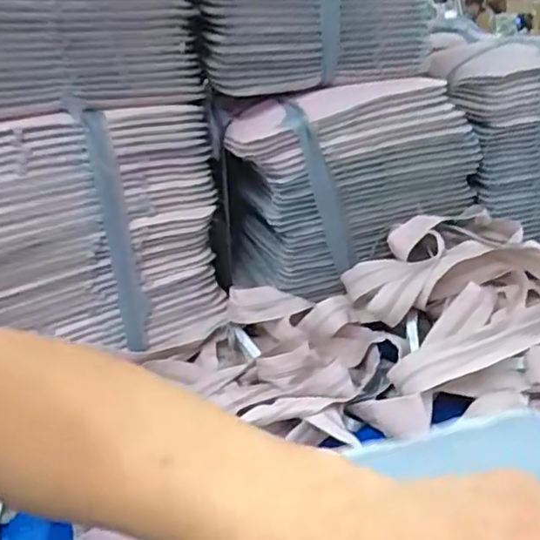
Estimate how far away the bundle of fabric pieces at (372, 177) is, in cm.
86.4
